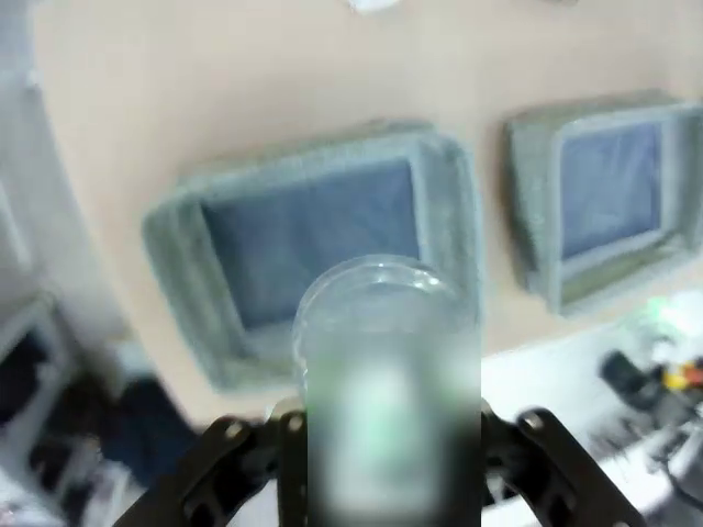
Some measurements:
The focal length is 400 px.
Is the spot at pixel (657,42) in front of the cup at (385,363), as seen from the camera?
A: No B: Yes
A
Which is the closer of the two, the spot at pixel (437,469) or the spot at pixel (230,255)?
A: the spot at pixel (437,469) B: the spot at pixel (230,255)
A
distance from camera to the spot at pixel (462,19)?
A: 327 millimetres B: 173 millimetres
A
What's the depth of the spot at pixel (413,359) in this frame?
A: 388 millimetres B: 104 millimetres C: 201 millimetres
B
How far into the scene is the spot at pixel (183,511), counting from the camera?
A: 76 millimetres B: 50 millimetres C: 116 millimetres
A
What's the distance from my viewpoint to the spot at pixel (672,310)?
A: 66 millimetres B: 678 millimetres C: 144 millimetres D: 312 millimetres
B
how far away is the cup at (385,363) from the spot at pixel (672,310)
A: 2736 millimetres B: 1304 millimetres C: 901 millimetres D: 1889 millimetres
C
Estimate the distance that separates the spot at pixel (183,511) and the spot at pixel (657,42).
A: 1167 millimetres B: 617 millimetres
B
